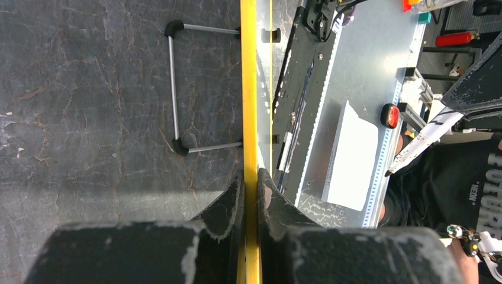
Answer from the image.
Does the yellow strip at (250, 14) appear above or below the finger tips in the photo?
Above.

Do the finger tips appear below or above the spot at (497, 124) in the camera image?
Below.

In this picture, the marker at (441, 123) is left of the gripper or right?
Right.

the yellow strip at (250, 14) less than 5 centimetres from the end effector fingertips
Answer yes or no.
No.

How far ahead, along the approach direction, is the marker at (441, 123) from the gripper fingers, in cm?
1.9 centimetres.

